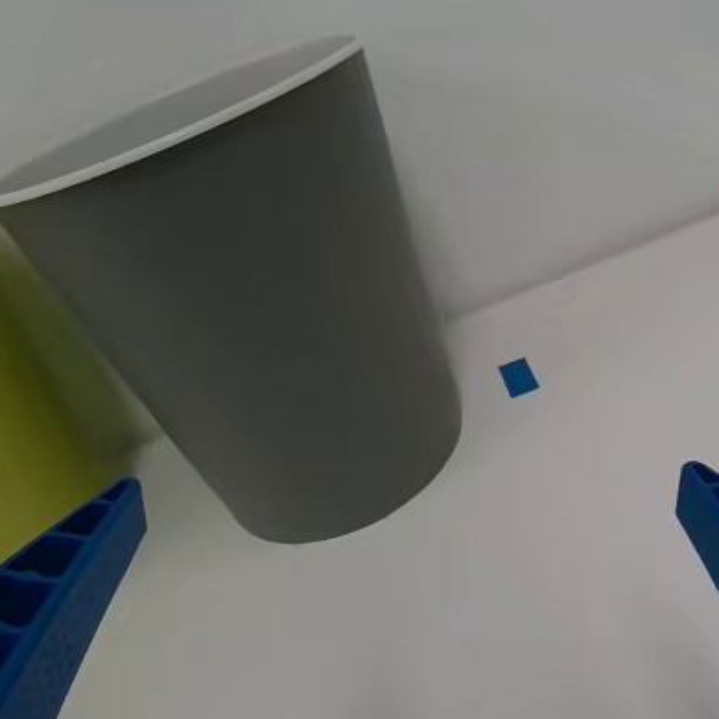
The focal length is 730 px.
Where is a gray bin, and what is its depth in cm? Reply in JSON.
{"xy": [262, 270], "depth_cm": 31.1}
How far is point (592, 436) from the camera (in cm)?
39.5
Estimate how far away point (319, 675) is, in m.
0.320
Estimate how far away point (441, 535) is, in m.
0.368
